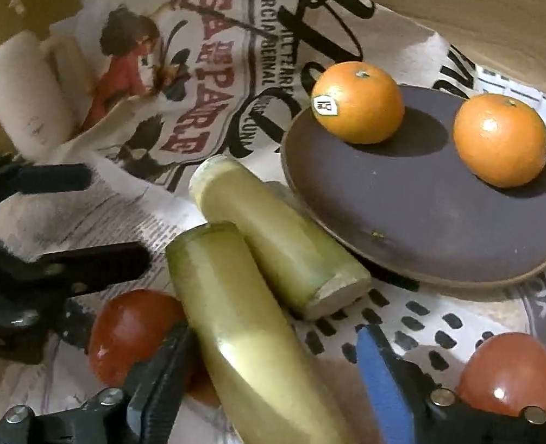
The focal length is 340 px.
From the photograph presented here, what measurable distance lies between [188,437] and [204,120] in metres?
0.24

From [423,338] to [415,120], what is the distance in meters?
0.17

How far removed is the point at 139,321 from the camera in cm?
11.8

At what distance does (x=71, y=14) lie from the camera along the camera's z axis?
12.69 inches

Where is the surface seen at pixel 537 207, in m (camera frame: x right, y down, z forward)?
(0.169, -0.013, 0.167)

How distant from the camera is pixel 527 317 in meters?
0.13

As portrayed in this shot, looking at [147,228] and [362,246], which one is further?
[147,228]

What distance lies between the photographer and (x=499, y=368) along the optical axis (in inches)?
3.61

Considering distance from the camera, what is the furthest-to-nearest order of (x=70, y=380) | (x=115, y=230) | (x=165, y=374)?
(x=115, y=230) > (x=70, y=380) > (x=165, y=374)

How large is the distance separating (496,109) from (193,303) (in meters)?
0.20

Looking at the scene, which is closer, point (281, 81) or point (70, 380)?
point (70, 380)

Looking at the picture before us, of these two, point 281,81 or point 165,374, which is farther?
point 281,81

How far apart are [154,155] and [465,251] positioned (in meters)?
0.23

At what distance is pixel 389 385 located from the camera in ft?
0.27

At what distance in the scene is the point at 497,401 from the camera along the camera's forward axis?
85 mm

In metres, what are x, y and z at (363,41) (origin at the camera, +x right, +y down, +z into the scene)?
(0.081, -0.166, 0.266)

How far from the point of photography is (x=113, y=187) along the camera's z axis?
9.27 inches

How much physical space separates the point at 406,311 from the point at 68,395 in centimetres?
17.1

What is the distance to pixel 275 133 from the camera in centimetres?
25.7

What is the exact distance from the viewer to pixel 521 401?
0.261ft

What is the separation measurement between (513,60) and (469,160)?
0.567 ft

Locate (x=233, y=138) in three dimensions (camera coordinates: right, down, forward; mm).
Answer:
(-31, -67, 262)

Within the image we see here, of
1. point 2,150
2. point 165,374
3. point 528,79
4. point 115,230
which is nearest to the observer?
point 165,374
